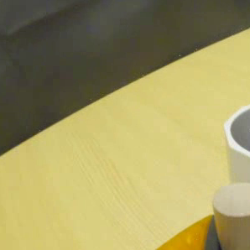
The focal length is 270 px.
Between point (88, 137) and point (207, 161), the more distant from the lens is point (88, 137).
Between point (78, 73) and point (190, 156), the more distant from the lens is point (78, 73).
Between point (106, 239) and point (88, 112), the more distant from the lens is point (88, 112).
The distance between the lens and point (225, 231) is 9.6 cm.
In the real scene, point (190, 156) and point (106, 239) are separated by 14.3 cm, point to point.
